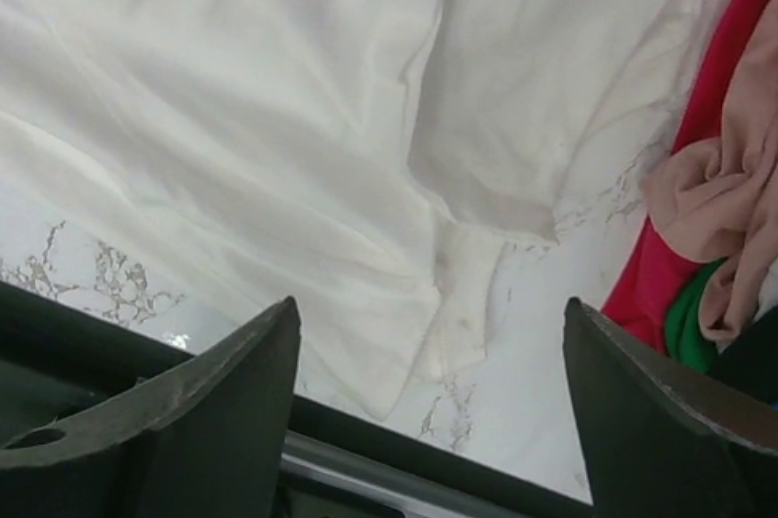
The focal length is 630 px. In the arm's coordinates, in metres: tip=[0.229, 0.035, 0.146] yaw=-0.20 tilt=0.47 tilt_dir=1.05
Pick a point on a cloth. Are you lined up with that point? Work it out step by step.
Cloth: pixel (726, 197)
Spot straight below the gripper: (384, 161)
Offset right in the picture ≈ 0.135 m
Offset up in the picture ≈ -0.010 m
Picture right, in the arm's axes = (cos(yaw), sin(yaw)) = (cos(-0.20), sin(-0.20)) = (0.980, -0.199)
Picture up, in the arm's axes = (-sin(yaw), cos(yaw)) = (0.199, 0.980)
Move = offset right × picture right + offset up × picture up = 0.135 × (0.980, -0.199) + (-0.010) × (0.199, 0.980) = (0.130, -0.037) m
New position = tip + move = (0.229, 0.035) + (0.130, -0.037) = (0.359, -0.002) m
Length of the move = √(0.130² + (-0.037)²) = 0.135 m
Lined up (within 0.02 m)? 0.135 ≥ 0.02, so no
